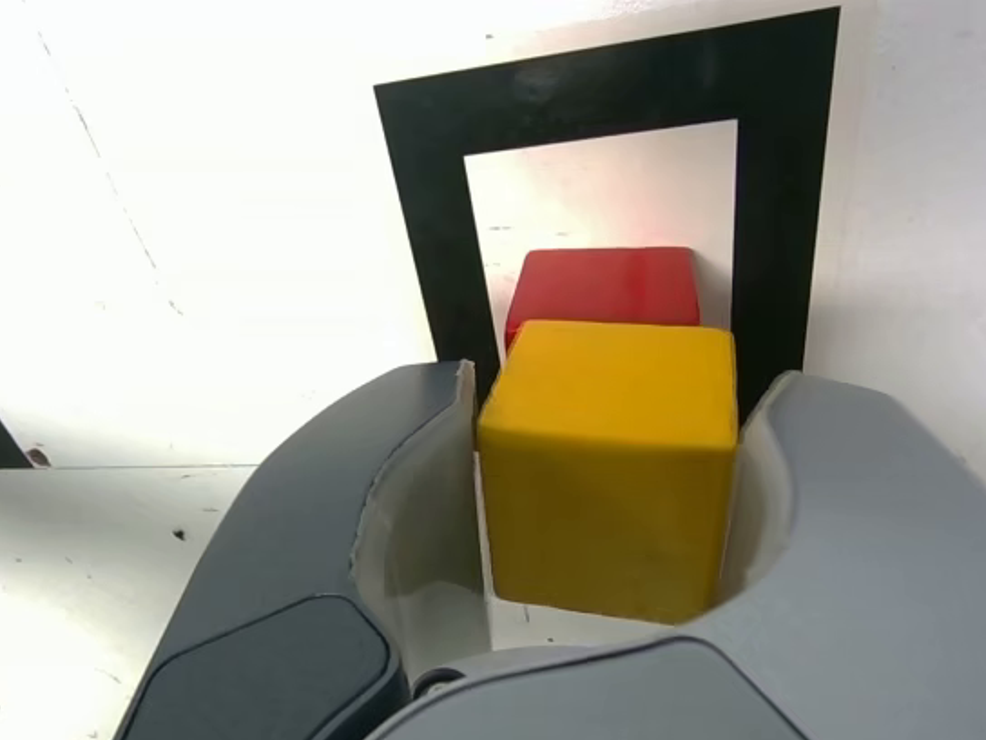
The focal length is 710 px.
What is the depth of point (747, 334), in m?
0.180
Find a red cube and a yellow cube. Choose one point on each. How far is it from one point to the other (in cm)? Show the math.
Red cube: at (626, 287), depth ≈ 15.7 cm
Yellow cube: at (609, 419), depth ≈ 11.0 cm
Gap across the image ≈ 3.3 cm
Depth gap = 15.7 - 11.0 = 4.7 cm
Total distance = √(gap across the image² + depth gap²) = √(3.3² + 4.7²) = 5.7 cm
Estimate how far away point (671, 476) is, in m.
0.106
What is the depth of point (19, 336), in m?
0.228
